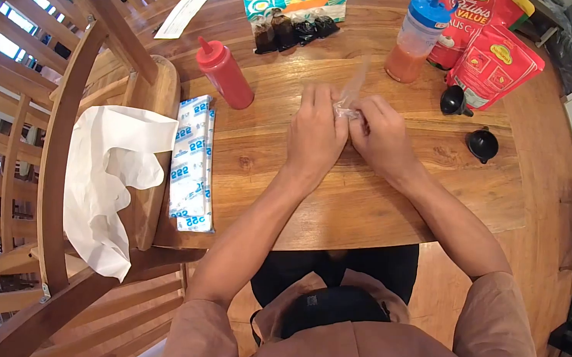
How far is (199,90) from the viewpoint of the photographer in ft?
1.433

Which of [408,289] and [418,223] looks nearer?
[418,223]

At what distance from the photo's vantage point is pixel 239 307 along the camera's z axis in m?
1.083

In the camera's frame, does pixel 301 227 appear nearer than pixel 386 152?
No

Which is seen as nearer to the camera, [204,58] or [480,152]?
[204,58]

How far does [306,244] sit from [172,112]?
0.325 metres

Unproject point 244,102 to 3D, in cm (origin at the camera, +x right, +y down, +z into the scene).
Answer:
(-7.4, -13.6, 40.5)

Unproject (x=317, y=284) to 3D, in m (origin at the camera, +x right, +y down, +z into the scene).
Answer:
(0.068, 0.230, 0.478)

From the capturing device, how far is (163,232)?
396mm

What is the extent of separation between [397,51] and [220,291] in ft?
1.542

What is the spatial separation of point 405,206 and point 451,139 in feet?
0.517

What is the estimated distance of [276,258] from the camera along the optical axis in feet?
1.823

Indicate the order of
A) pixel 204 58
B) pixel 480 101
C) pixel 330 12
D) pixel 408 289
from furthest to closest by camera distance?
pixel 408 289 → pixel 330 12 → pixel 480 101 → pixel 204 58

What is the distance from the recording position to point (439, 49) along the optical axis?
1.057ft

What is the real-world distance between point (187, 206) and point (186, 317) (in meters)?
0.172

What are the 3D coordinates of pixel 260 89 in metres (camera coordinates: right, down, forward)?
(-0.049, -0.164, 0.415)

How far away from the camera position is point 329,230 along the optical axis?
349 millimetres

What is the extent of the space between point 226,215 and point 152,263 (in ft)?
0.646

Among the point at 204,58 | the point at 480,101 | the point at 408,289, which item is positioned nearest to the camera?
the point at 204,58

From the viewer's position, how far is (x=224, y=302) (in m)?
0.308

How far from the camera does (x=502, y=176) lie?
312mm

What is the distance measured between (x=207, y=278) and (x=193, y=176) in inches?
6.45

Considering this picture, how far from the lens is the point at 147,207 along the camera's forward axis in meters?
0.351
